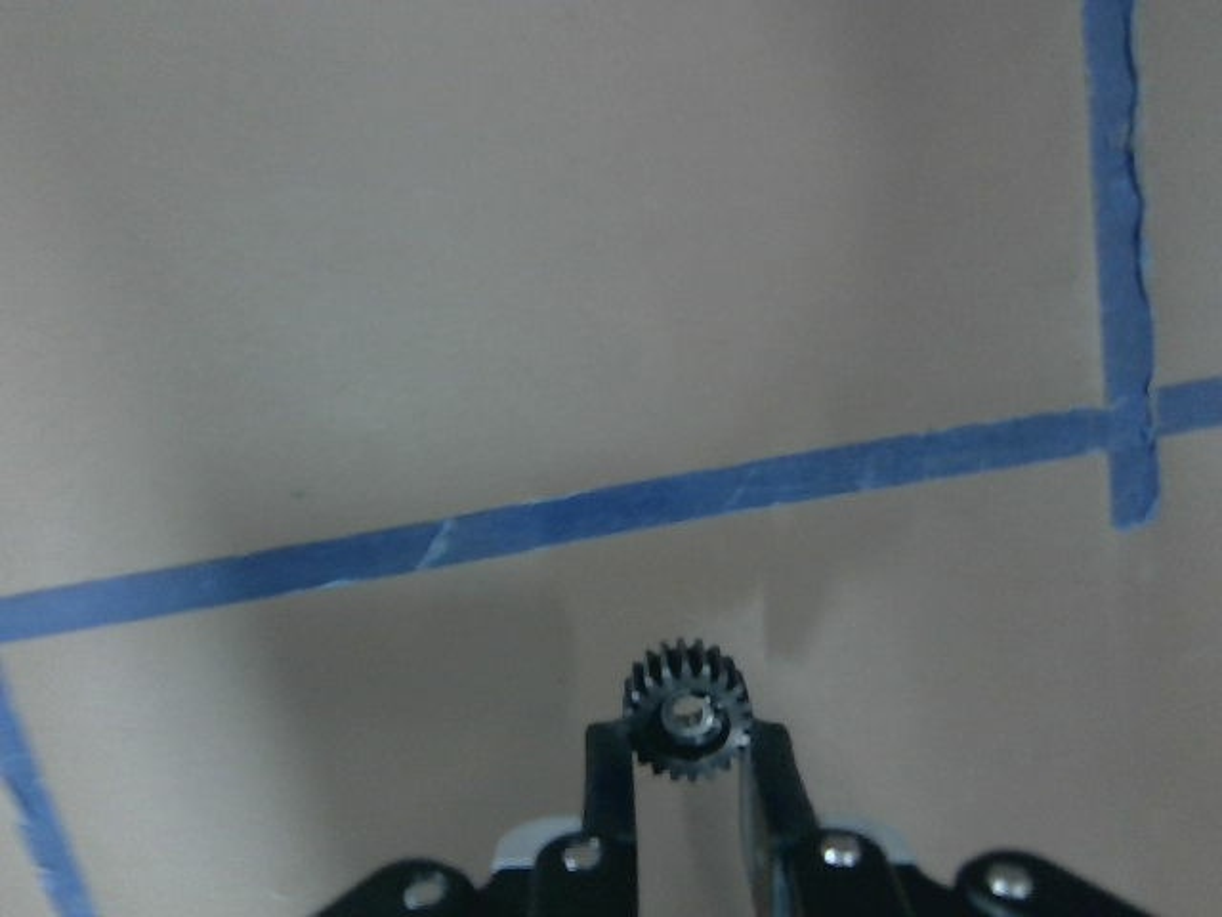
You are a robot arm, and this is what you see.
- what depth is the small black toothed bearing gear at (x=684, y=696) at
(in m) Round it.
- 0.16 m or so.
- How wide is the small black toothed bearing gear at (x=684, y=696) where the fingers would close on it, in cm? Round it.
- It's about 2 cm across.
